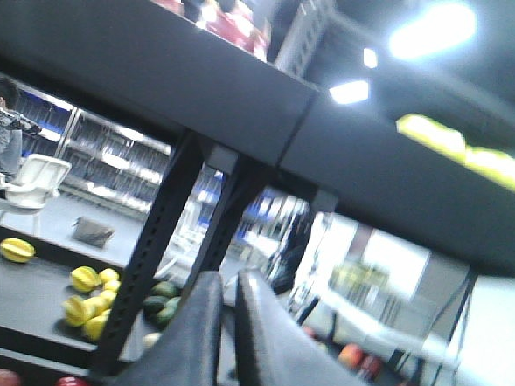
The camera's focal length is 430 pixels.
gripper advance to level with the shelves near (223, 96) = 39.2 centimetres
